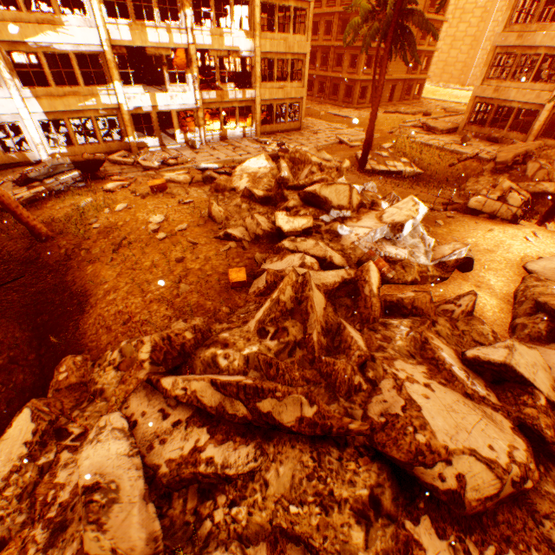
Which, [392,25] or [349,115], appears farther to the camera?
[349,115]

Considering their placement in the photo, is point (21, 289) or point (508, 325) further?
point (21, 289)

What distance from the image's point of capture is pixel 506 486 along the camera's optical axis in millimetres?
2881

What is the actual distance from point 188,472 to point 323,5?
48.0 m

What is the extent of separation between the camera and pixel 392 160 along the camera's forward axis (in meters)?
17.9

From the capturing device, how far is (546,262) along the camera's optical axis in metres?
8.57

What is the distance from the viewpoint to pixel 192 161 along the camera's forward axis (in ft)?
58.7

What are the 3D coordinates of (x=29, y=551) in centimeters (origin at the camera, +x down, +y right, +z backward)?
(294, -266, -297)

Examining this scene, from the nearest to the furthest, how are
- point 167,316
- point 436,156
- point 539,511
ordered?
point 539,511 < point 167,316 < point 436,156

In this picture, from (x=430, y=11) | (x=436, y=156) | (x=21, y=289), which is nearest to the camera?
(x=21, y=289)

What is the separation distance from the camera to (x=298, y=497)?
9.53 feet

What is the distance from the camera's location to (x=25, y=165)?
53.2 feet

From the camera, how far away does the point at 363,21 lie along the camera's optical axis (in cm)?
1530

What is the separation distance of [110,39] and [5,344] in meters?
17.1

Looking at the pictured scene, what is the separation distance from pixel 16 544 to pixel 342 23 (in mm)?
53044

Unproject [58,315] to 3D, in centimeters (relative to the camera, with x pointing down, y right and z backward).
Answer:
(106, -618, -783)

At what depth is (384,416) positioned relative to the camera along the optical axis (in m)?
3.39

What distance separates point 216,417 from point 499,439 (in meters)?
3.45

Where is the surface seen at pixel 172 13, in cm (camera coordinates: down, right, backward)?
(-3277, -1308, -3444)

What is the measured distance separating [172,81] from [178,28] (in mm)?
5294

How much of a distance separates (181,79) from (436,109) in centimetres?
3297

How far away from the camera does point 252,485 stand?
309 cm

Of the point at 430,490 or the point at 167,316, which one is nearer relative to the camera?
the point at 430,490
